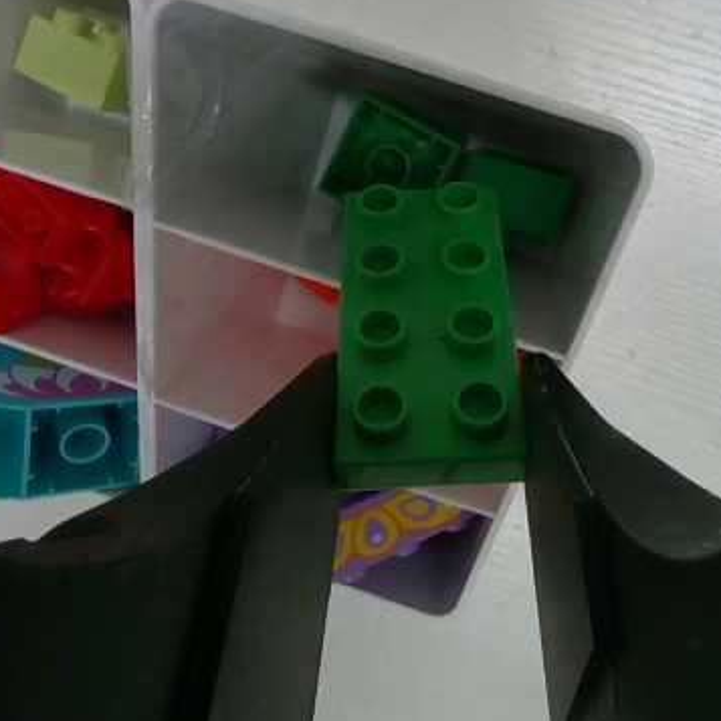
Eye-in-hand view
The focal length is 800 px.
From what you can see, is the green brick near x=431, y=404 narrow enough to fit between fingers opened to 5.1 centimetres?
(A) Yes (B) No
A
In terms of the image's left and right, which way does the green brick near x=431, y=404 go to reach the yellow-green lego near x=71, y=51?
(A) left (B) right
A
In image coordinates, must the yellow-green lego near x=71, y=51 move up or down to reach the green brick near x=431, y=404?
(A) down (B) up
A
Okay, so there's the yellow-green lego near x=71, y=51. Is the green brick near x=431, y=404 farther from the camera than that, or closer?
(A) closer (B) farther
A
